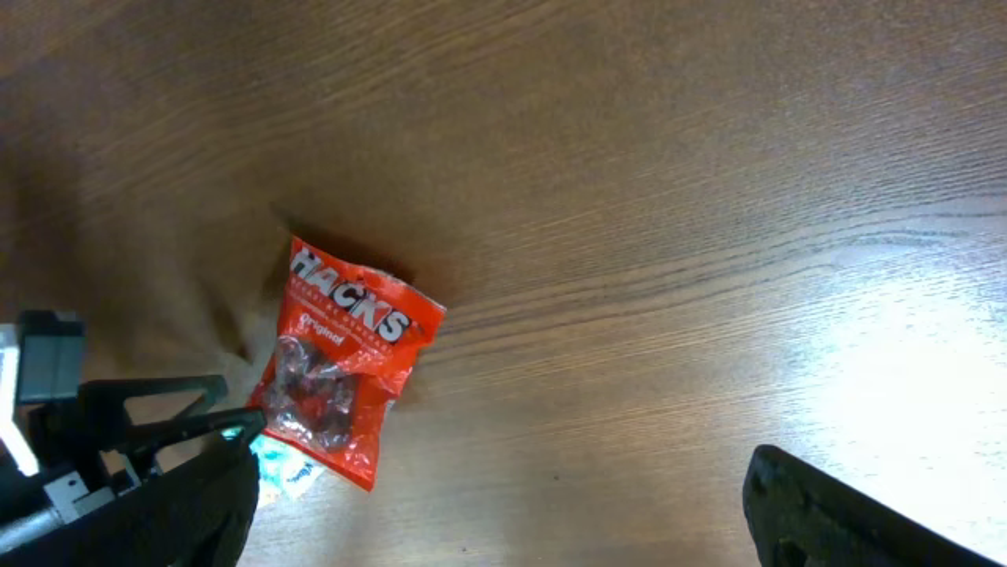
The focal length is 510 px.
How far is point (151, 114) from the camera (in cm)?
32.8
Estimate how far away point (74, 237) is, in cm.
37.2
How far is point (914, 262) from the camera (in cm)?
27.4
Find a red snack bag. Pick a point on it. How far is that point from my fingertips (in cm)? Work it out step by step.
Where the fingertips would meet: pixel (497, 469), depth ≈ 9.5 cm
Red snack bag: pixel (357, 325), depth ≈ 32.0 cm
Ahead = object depth − fingertip depth = 32.0 − 9.5 = 22.5 cm
Right of the fingertips ≈ -8.8 cm
Down from the fingertips ≈ -0.8 cm
Distance = √(ahead² + right² + down²) = √(22.5² + (-8.8)² + (-0.8)²) = 24.2 cm
